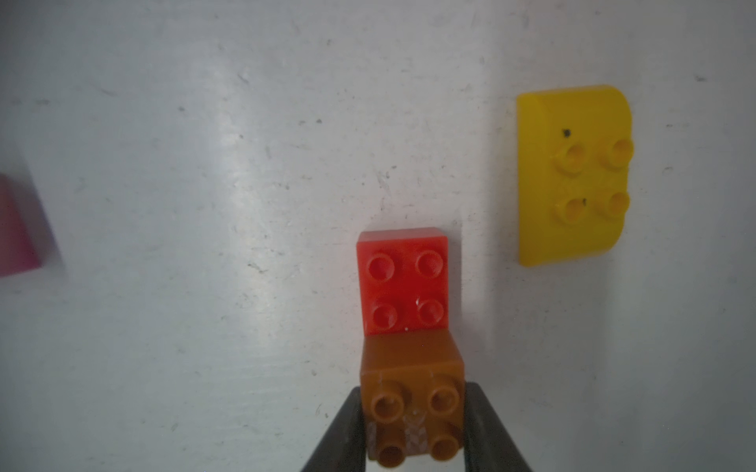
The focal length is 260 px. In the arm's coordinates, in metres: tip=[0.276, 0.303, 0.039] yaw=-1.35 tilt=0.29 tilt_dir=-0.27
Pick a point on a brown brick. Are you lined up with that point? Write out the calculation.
Brown brick: at (410, 368)
Going straight down, the gripper lands at: (404, 396)
Error right in the picture ≈ -0.001 m
Error up in the picture ≈ 0.019 m
Picture right, in the arm's axes = (cos(yaw), sin(yaw)) = (cos(-1.35), sin(-1.35)) = (0.219, -0.976)
Picture up, in the arm's axes = (-sin(yaw), cos(yaw)) = (0.976, 0.219)
Move = error right × picture right + error up × picture up = -0.001 × (0.219, -0.976) + 0.019 × (0.976, 0.219) = (0.018, 0.005) m
New position = tip + move = (0.276, 0.303) + (0.018, 0.005) = (0.294, 0.308) m
Length of the move = √(0.018² + 0.005²) = 0.019 m
Lined up (within 0.02 m)? 0.019 < 0.02, so yes
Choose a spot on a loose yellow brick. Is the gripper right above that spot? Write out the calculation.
Loose yellow brick: at (573, 176)
Going straight down, the gripper lands at: (404, 396)
Error right in the picture ≈ 0.058 m
Error up in the picture ≈ 0.072 m
Picture right, in the arm's axes = (cos(yaw), sin(yaw)) = (cos(-1.35), sin(-1.35)) = (0.219, -0.976)
Picture up, in the arm's axes = (-sin(yaw), cos(yaw)) = (0.976, 0.219)
Move = error right × picture right + error up × picture up = 0.058 × (0.219, -0.976) + 0.072 × (0.976, 0.219) = (0.083, -0.041) m
New position = tip + move = (0.276, 0.303) + (0.083, -0.041) = (0.359, 0.262) m
Length of the move = √(0.083² + (-0.041)²) = 0.093 m
Lined up (within 0.02 m)? 0.093 ≥ 0.02, so no
